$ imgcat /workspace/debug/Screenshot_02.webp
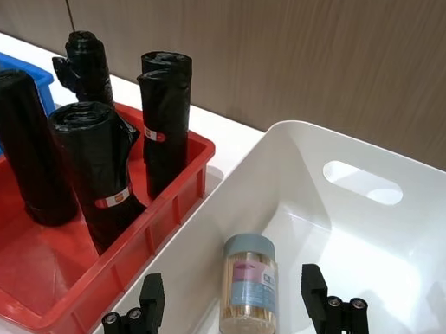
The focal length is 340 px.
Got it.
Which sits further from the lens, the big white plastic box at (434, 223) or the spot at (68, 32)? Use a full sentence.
Between the spot at (68, 32) and the big white plastic box at (434, 223), the object deeper in the scene is the spot at (68, 32).
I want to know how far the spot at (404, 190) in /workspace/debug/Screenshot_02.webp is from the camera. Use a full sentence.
Measured from the camera, the spot at (404, 190) in /workspace/debug/Screenshot_02.webp is 327 mm away.
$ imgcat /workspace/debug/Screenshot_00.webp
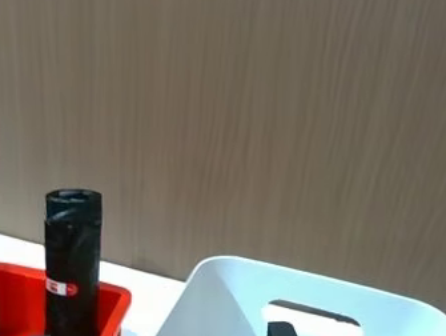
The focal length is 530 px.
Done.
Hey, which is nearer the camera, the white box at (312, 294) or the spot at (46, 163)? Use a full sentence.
Depth-wise, of the white box at (312, 294) and the spot at (46, 163), the nearer is the white box at (312, 294).
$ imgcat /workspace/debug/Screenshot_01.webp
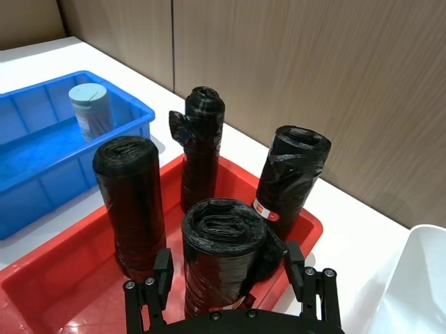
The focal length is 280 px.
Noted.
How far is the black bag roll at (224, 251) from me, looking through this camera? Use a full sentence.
The camera sees the black bag roll at (224, 251) at a depth of 144 mm.
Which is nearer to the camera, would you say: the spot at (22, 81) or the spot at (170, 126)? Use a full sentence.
Comparing the spot at (22, 81) with the spot at (170, 126), the nearer to the camera is the spot at (170, 126).
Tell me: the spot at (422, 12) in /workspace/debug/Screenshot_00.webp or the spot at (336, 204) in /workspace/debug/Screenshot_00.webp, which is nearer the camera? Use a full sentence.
Depth-wise, of the spot at (422, 12) in /workspace/debug/Screenshot_00.webp and the spot at (336, 204) in /workspace/debug/Screenshot_00.webp, the nearer is the spot at (422, 12) in /workspace/debug/Screenshot_00.webp.
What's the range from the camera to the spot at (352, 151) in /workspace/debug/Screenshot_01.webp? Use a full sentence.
The range from the camera to the spot at (352, 151) in /workspace/debug/Screenshot_01.webp is 379 mm.
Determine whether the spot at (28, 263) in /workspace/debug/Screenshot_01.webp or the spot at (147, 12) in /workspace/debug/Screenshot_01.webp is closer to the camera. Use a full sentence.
Of the spot at (147, 12) in /workspace/debug/Screenshot_01.webp and the spot at (28, 263) in /workspace/debug/Screenshot_01.webp, the one nearer the lens is the spot at (28, 263) in /workspace/debug/Screenshot_01.webp.
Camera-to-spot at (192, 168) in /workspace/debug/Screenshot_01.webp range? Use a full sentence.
The spot at (192, 168) in /workspace/debug/Screenshot_01.webp lies at roughly 292 mm from the camera.
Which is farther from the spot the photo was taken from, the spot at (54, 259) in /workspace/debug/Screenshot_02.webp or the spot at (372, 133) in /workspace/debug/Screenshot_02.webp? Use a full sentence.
Checking the spot at (54, 259) in /workspace/debug/Screenshot_02.webp against the spot at (372, 133) in /workspace/debug/Screenshot_02.webp, the farther from the camera turns out to be the spot at (372, 133) in /workspace/debug/Screenshot_02.webp.
